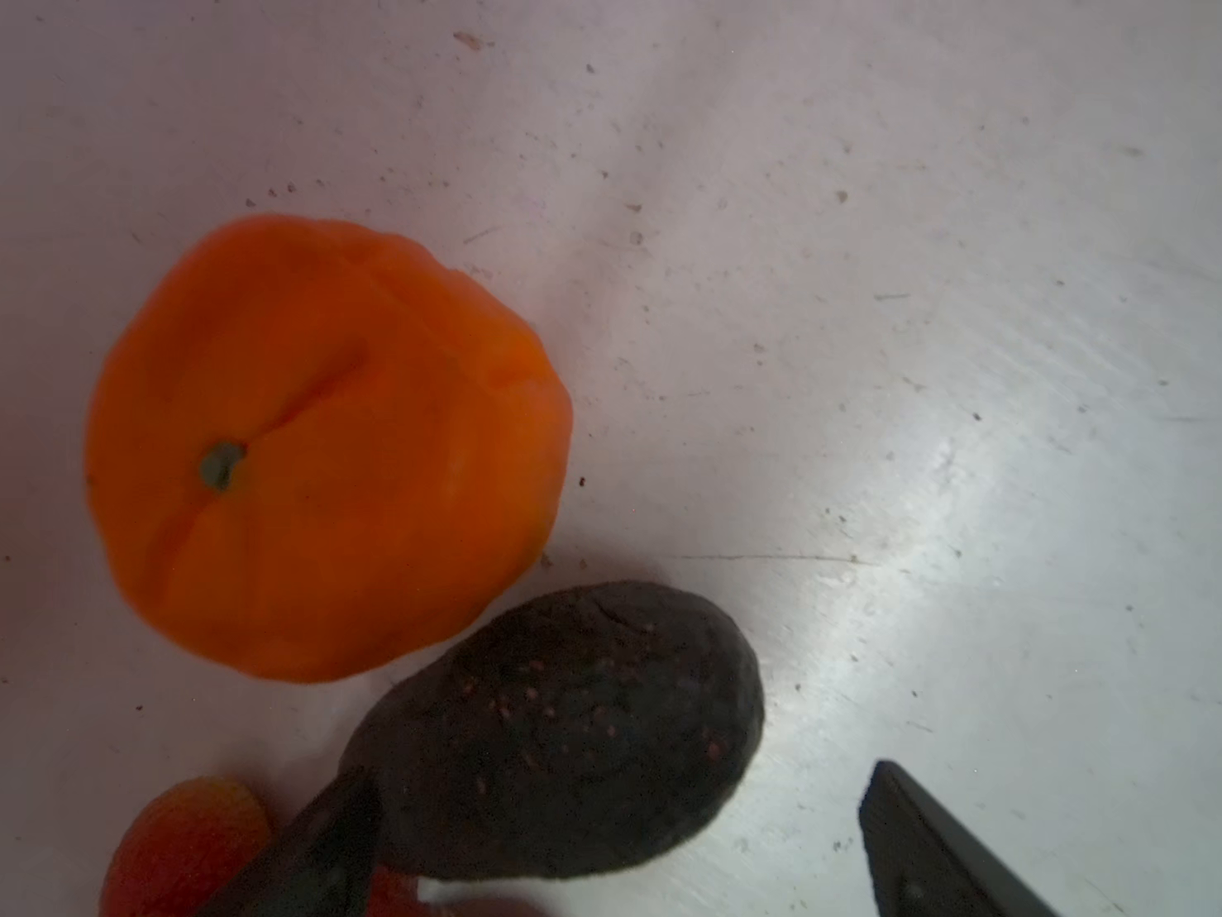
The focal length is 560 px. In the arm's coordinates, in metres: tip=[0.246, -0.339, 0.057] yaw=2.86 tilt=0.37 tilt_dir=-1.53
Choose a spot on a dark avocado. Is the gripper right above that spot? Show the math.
Dark avocado: at (564, 729)
Spot straight below the gripper: (609, 798)
Error right in the image ≈ -0.007 m
Error up in the image ≈ 0.011 m
Image right, in the arm's axes = (cos(yaw), sin(yaw)) = (cos(2.86), sin(2.86)) = (-0.961, 0.278)
Image up, in the arm's axes = (-sin(yaw), cos(yaw)) = (-0.278, -0.961)
Move = error right × image right + error up × image up = -0.007 × (-0.961, 0.278) + 0.011 × (-0.278, -0.961) = (0.004, -0.013) m
Target = tip + move = (0.246, -0.339) + (0.004, -0.013) = (0.250, -0.352) m
Length of the move = √(0.004² + (-0.013)²) = 0.014 m
Lined up (within 0.02 m)? 0.014 < 0.02, so yes
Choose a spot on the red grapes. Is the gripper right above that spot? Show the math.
Red grapes: at (184, 852)
Spot straight below the gripper: (609, 798)
Error right in the image ≈ -0.105 m
Error up in the image ≈ -0.034 m
Image right, in the arm's axes = (cos(yaw), sin(yaw)) = (cos(2.86), sin(2.86)) = (-0.961, 0.278)
Image up, in the arm's axes = (-sin(yaw), cos(yaw)) = (-0.278, -0.961)
Move = error right × image right + error up × image up = -0.105 × (-0.961, 0.278) + (-0.034) × (-0.278, -0.961) = (0.110, 0.003) m
Target = tip + move = (0.246, -0.339) + (0.110, 0.003) = (0.356, -0.336) m
Length of the move = √(0.110² + 0.003²) = 0.110 m
Lined up (within 0.02 m)? 0.110 ≥ 0.02, so no
